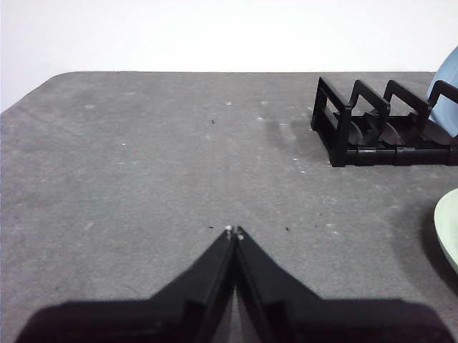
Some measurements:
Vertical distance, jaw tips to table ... 11.9 centimetres
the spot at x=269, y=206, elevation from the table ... 0.0 centimetres
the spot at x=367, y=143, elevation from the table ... 2.4 centimetres
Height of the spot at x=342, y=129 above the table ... 4.6 centimetres
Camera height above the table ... 21.3 centimetres
